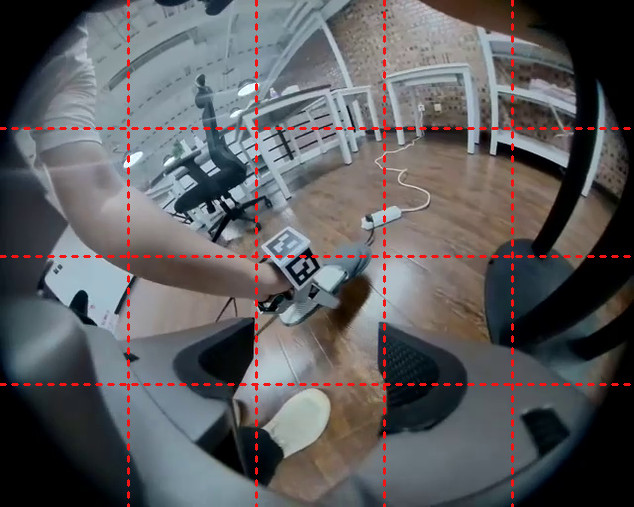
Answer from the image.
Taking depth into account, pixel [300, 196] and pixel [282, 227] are 0.5 m apart.
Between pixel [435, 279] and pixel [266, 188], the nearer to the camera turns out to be pixel [435, 279].
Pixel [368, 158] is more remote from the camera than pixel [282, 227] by 0.4 m.
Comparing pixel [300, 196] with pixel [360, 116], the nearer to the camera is pixel [300, 196].
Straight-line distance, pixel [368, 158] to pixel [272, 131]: 1.7 m.
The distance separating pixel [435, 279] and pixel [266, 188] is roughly 2.3 m.
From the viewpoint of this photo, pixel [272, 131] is 2.1 m away.
